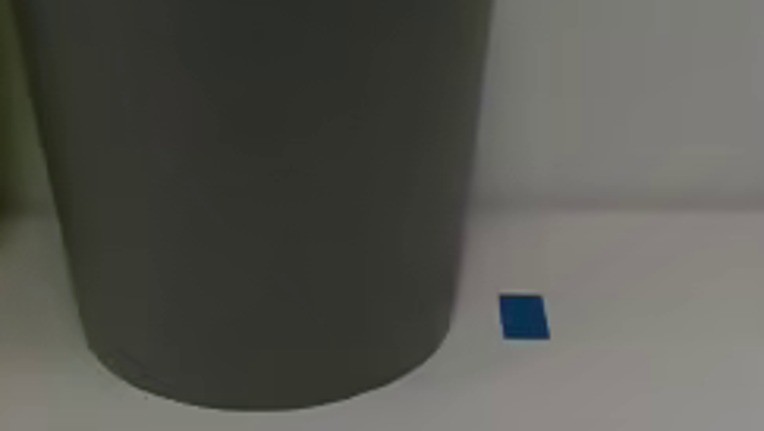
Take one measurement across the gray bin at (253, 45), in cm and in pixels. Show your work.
Physical span: about 16.0 cm
Edges: (29, 72), (479, 72)
Span in pixels = 479 - 29 = 450 px
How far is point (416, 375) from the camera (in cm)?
47.9
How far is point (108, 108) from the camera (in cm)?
41.5
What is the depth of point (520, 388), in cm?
46.8
